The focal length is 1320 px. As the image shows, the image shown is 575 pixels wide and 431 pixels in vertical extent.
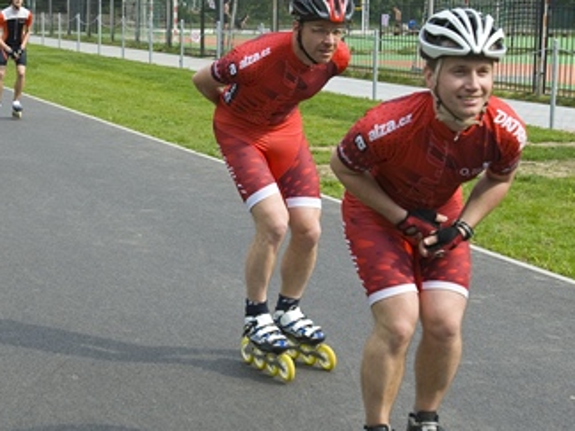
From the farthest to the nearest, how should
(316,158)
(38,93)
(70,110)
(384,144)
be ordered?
1. (38,93)
2. (70,110)
3. (316,158)
4. (384,144)

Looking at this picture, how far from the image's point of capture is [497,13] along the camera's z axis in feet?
90.5

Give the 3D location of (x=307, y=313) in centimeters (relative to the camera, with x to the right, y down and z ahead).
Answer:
(13, 61, 825)

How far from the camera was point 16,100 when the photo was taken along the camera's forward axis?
21147 mm

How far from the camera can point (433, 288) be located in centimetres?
513

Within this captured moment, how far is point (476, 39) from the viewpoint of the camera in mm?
4790

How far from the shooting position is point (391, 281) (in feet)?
16.7

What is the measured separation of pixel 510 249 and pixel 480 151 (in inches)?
228

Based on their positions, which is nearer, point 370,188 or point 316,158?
point 370,188

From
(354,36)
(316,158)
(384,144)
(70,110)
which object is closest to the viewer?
(384,144)

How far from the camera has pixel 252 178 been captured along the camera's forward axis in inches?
275

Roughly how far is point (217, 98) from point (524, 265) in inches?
145

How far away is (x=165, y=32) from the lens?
48.4 metres

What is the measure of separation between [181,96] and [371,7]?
767cm

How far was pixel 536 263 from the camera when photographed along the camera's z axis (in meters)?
10.2

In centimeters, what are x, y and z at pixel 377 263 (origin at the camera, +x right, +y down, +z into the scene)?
(35, 19, 514)

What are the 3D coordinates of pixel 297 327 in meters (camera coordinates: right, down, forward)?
(0.05, 0.59, 7.01)

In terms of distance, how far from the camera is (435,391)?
5.14m

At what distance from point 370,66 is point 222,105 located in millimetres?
27041

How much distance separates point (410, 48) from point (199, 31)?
17.5m

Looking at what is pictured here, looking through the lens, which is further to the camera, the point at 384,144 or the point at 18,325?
the point at 18,325

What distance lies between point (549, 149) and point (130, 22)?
130 feet

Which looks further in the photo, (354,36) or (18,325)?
(354,36)
